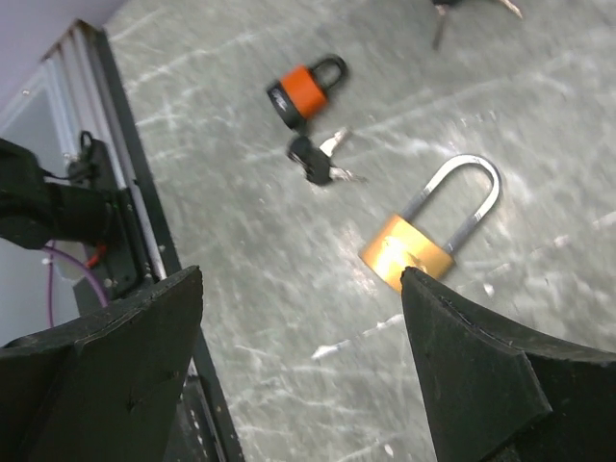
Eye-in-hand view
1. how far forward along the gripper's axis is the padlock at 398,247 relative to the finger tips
8.9 cm ahead.
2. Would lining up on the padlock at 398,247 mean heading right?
yes
